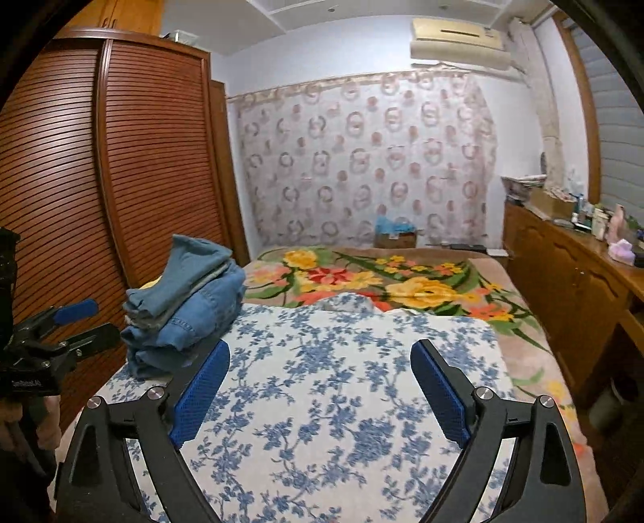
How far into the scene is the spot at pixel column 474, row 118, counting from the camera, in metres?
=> around 1.479 m
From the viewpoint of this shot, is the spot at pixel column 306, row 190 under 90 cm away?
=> no
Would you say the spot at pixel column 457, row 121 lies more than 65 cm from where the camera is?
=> yes
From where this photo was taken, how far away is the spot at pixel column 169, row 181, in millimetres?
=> around 951 mm
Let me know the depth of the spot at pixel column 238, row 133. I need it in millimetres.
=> around 2083 mm
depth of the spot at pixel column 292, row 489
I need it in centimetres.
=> around 22.9 cm
